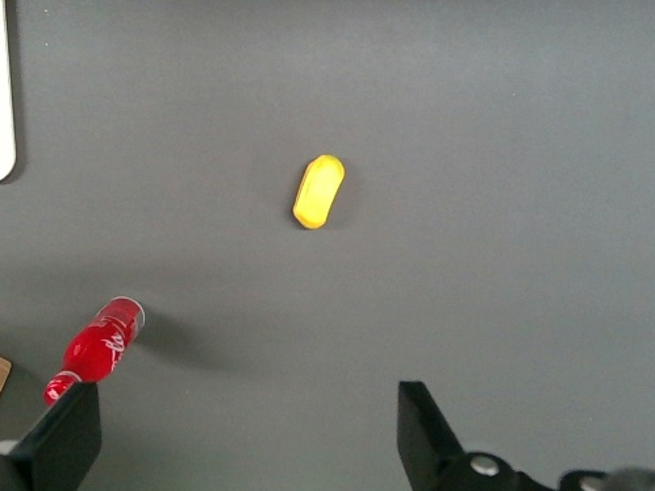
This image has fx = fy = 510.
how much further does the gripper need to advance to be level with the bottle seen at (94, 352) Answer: 13.0 inches.
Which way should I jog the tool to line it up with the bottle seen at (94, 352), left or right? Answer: Left.
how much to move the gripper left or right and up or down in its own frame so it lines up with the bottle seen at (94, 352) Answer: Left 6.7 inches; down 4.8 inches.
